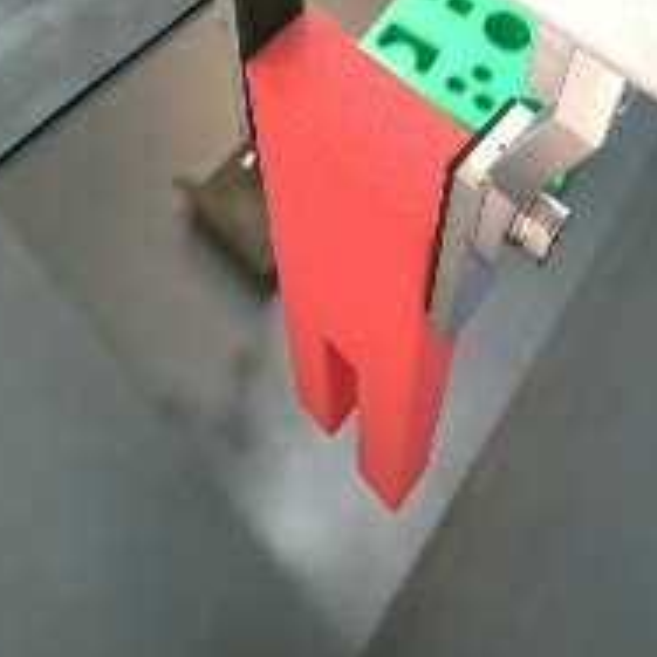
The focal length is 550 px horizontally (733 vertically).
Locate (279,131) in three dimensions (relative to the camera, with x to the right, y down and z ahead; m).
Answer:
(-0.013, -0.041, 0.149)

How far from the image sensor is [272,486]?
43.5 centimetres

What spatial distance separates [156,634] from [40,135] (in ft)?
1.434

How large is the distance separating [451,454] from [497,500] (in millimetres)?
60

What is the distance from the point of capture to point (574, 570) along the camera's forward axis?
1.055ft

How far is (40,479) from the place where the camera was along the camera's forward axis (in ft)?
1.116

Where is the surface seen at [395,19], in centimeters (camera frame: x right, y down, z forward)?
(7.2, -24.9, 57.8)

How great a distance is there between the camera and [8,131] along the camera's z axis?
555 mm

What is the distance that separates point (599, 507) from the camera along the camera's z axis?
33.8cm

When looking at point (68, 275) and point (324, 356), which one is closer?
point (324, 356)

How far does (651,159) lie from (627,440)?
324 mm

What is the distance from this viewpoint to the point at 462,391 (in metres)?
0.470

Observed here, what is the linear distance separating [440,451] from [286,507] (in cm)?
12.9

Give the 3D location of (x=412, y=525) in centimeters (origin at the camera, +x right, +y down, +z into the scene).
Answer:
(6.5, 11.4, 42.7)

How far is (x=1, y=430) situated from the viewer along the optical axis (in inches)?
13.78

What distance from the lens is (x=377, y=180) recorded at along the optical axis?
0.421 feet

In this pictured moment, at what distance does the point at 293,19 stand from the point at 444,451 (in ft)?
1.137

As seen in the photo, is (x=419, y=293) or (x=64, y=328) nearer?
(x=419, y=293)

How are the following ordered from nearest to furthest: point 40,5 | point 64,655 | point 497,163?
point 497,163
point 64,655
point 40,5

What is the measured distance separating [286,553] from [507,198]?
0.348m

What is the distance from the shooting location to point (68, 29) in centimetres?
57.9

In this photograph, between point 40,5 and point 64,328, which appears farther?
point 40,5

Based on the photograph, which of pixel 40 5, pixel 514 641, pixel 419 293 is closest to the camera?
pixel 419 293
